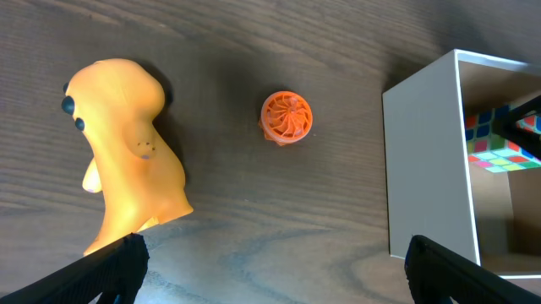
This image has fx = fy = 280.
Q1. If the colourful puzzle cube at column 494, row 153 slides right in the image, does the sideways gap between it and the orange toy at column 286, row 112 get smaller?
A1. no

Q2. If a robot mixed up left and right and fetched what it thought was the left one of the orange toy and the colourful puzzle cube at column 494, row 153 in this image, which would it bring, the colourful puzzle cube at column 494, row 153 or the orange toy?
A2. the colourful puzzle cube

